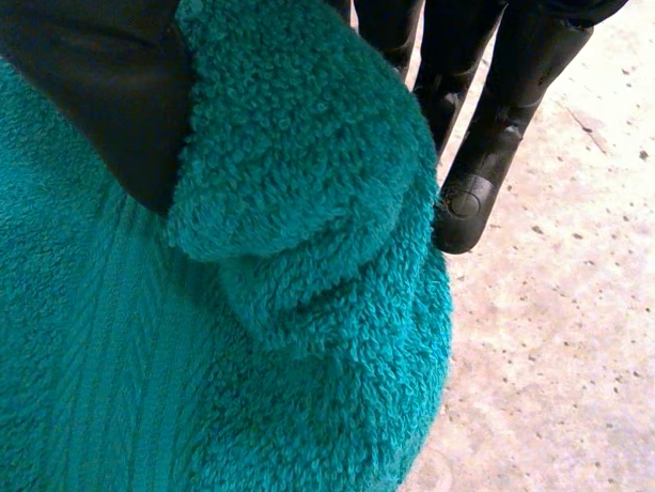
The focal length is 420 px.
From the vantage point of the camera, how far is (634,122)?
489mm

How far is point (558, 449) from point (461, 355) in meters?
0.114

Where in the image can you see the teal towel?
(149, 363)

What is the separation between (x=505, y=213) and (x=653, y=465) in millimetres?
264

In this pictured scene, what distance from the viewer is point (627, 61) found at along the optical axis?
522mm

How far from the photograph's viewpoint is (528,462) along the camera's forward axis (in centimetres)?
38.0

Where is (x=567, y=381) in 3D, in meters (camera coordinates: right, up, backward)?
(0.229, -0.129, -0.400)

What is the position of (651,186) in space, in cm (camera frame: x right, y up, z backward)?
(35.5, 6.5, -45.8)

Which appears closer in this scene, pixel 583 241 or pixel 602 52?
pixel 583 241

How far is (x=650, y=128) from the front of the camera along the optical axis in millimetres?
483

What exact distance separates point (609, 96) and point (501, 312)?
308mm

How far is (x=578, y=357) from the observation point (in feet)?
1.331

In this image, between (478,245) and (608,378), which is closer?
(608,378)

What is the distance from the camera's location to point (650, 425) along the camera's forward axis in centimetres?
37.7

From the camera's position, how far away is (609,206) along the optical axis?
1.499 ft

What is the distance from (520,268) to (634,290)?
4.26 inches

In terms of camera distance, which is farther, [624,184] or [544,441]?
[624,184]

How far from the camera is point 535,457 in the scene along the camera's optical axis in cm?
38.1
